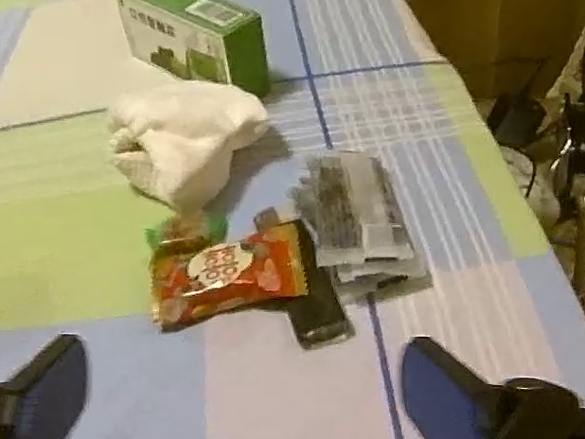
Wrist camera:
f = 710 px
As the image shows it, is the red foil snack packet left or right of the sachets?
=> Left.
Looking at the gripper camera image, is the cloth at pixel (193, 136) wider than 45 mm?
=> Yes.
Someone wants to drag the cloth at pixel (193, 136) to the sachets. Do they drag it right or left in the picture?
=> Right.
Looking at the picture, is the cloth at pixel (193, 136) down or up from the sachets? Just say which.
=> Up.
